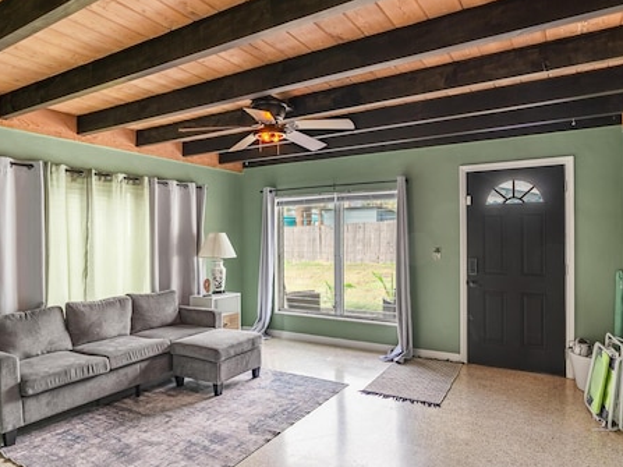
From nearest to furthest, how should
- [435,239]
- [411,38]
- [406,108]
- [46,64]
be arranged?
[411,38]
[46,64]
[406,108]
[435,239]

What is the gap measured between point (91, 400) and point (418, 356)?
11.0 feet

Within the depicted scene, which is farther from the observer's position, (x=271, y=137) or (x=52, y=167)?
(x=52, y=167)

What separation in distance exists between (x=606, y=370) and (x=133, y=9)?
154 inches

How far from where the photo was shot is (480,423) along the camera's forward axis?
10.4 feet

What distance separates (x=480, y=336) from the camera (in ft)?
14.9

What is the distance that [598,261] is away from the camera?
156 inches

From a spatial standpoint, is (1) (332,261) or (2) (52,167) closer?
(2) (52,167)

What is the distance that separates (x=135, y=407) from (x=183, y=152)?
2.99 metres

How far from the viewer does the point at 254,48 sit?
267 cm

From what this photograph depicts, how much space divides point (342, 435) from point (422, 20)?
9.06ft

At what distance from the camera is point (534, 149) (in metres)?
4.26

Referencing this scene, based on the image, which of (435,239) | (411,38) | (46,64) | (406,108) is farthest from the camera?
(435,239)

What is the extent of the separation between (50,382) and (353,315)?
3379mm

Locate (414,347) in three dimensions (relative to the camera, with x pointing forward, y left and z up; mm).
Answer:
(4920, -1236, -1363)

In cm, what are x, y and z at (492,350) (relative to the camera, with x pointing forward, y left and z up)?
(447, -198, -128)

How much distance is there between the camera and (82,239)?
4298mm

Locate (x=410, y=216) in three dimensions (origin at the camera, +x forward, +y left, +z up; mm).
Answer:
(4973, -1193, 198)

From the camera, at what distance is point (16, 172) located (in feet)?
12.5

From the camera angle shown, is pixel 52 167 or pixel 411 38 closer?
pixel 411 38

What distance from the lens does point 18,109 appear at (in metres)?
3.47

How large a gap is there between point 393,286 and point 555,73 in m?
2.96

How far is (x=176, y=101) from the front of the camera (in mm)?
3462
